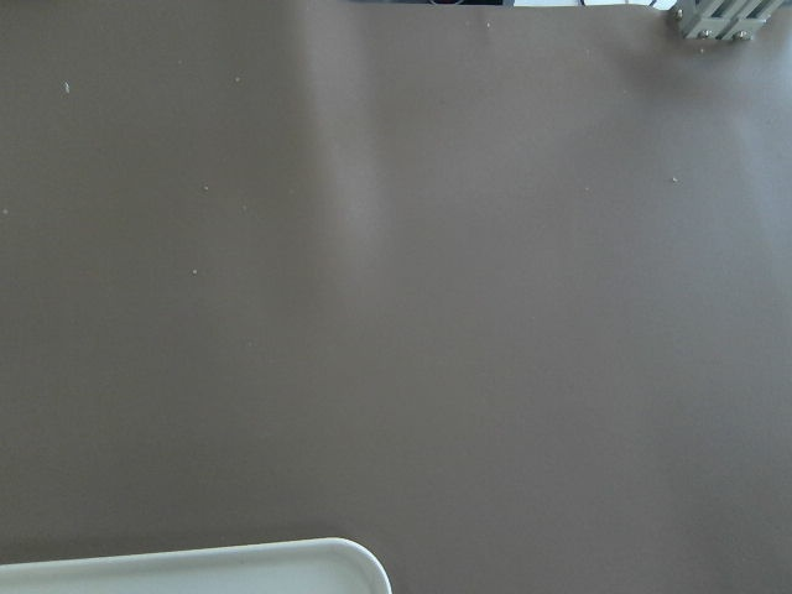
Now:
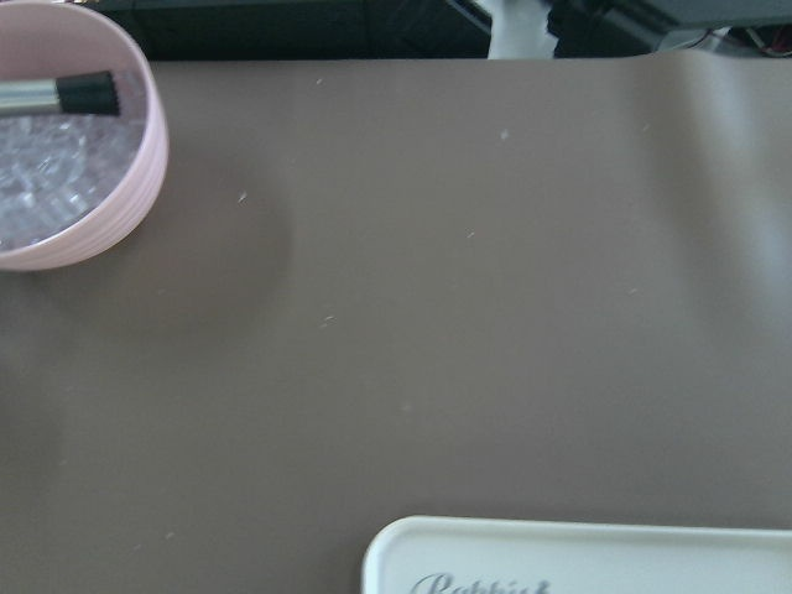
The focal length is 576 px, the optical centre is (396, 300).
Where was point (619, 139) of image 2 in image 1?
[204, 91]
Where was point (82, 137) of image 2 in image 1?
out of view
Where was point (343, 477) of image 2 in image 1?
out of view
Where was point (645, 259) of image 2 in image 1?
[218, 229]
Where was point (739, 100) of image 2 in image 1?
[348, 48]
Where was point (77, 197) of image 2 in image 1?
out of view
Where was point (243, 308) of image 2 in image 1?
out of view
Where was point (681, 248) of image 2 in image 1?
[261, 215]
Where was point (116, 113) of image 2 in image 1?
out of view
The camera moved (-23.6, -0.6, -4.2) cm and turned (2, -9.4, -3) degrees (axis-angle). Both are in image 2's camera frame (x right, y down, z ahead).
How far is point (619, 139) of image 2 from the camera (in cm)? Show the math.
In image 1: (204, 91)
Lens distortion: small
Corrected for the turn = (204, 91) rotated by (-2, 9.4, 3) degrees = (316, 114)
Shift in x = 316 − 619 = -303 px
Pixels from centre = 316 − 396 = -80 px
Depth = (focal length × move right − pixels from centre × move ahead) ÷ shift = (576 × (-23.6) − (-80) × (-4.2)) ÷ (-303) = (-13593.6 − 336) ÷ (-303) = -13929.6 ÷ (-303) = 46.0 cm
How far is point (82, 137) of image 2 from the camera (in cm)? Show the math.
In image 1: out of view, so can't triangulate
Depth by eye ≈ 41.4 cm
